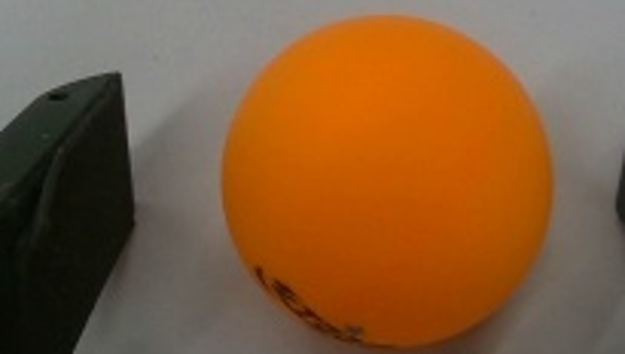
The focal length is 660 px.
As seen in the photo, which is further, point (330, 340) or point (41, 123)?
point (330, 340)

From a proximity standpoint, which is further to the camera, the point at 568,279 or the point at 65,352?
the point at 568,279

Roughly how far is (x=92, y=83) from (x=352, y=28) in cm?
3.5

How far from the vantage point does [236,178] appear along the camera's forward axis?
7.6 cm

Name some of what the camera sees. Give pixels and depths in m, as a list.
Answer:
- orange ball (388, 181): 0.069 m

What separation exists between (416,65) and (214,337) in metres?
0.050

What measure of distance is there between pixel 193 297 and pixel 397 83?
48 mm

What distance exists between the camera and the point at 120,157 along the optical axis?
88mm

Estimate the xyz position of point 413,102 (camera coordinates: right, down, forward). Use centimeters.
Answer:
(1.1, -0.8, 7.0)

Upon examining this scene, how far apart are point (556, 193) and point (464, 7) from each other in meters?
0.037

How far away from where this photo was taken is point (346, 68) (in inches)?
2.84

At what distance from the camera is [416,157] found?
6.9cm

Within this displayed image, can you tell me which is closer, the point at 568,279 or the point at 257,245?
the point at 257,245

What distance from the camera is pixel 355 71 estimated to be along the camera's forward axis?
72 mm

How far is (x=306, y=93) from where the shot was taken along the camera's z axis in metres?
0.072

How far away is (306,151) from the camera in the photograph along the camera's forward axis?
70mm

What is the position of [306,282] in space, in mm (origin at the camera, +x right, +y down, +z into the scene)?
(-1, 11, 72)

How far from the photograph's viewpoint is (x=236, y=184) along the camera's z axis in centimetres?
7.6
